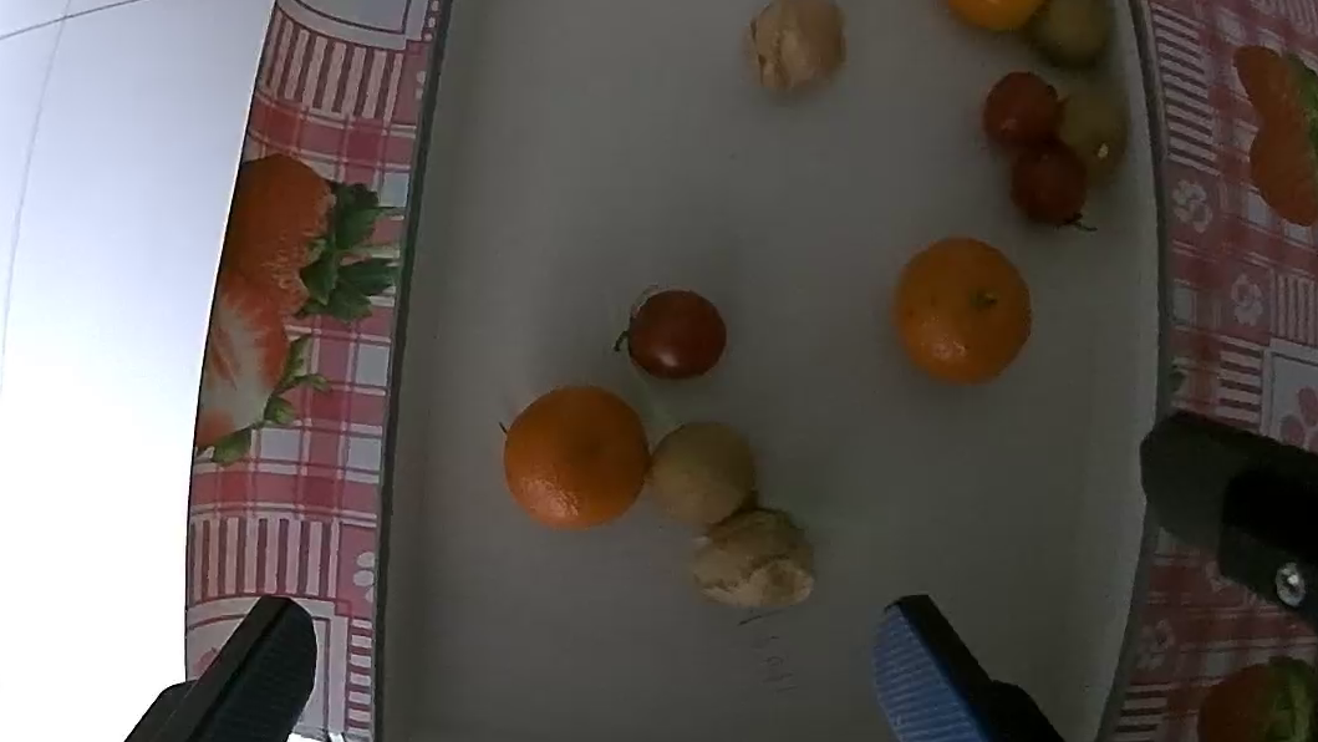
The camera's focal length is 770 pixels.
To fit around the small red fruit at 675,339, the fingers should spread 2.5 cm.
The distance of the small red fruit at 675,339 from the red tomato at 1048,181 is about 11.9 cm.
The range from the camera to the white tray is 20.9 cm.
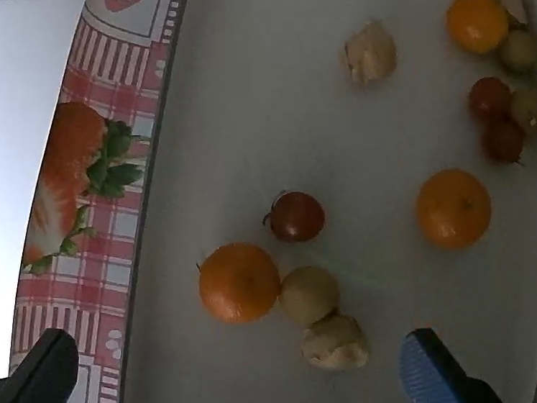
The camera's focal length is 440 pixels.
The distance of the small red fruit at 293,219 from the white tray at 262,114 is about 5.9 cm.
The range from the camera to the small red fruit at 293,219 is 19.8 cm.
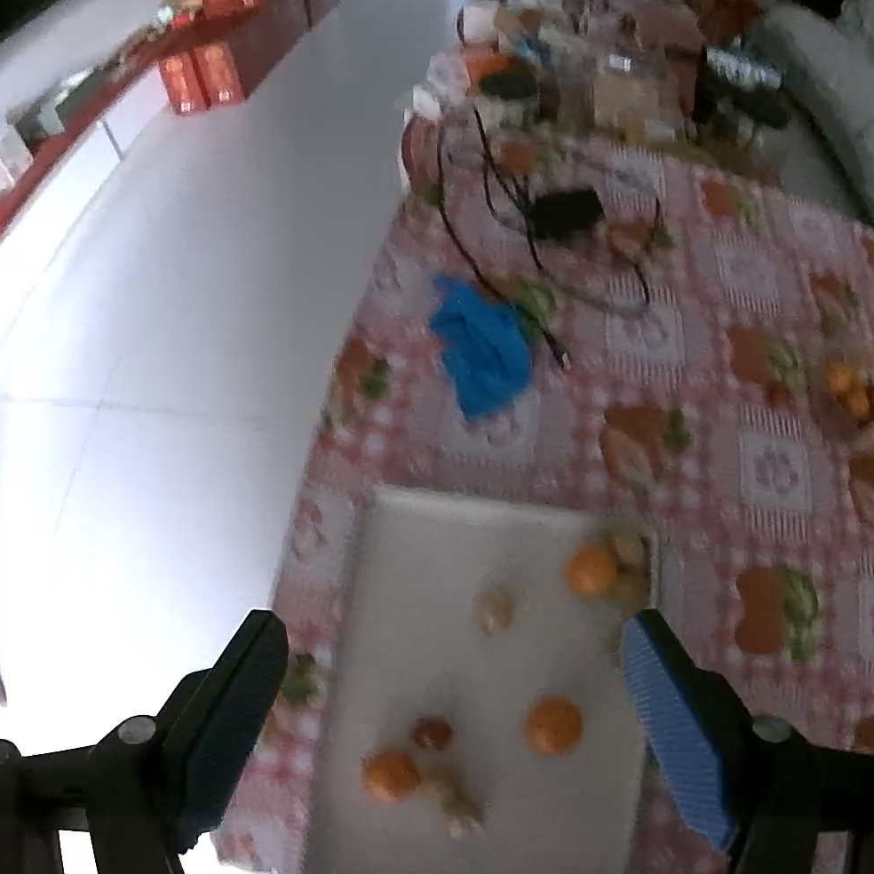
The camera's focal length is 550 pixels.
The distance of the white rectangular tray at 546,859 from the blue cloth at 488,361 is about 37.8 cm.
The range from the camera to the blue cloth is 43.6 cm.
